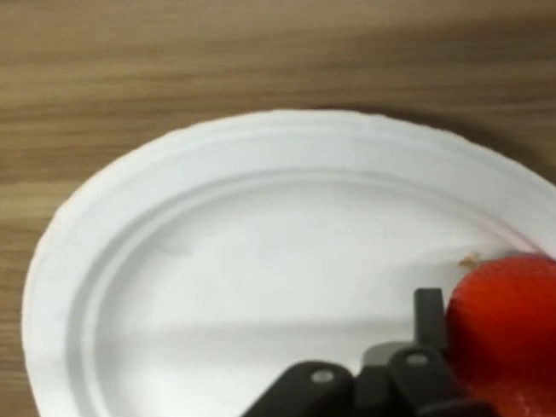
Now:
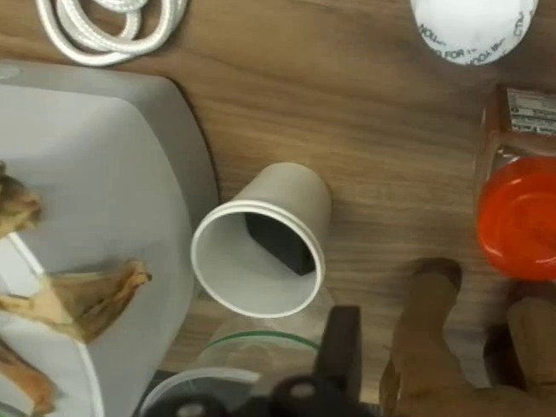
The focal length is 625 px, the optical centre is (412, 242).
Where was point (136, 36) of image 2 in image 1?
out of view
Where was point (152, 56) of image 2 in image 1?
out of view
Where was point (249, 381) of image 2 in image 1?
out of view
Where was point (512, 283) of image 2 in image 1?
out of view
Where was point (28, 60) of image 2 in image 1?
out of view
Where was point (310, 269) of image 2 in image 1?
out of view
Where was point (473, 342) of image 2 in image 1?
out of view
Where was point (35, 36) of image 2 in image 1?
out of view
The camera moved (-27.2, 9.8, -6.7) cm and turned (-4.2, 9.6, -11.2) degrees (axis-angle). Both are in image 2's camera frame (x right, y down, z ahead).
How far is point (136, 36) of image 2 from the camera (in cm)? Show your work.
Match in image 1: out of view, so can't triangulate
Estimated depth ≈ 30.4 cm
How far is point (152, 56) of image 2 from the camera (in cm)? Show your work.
Match in image 1: out of view, so can't triangulate
Estimated depth ≈ 31.1 cm
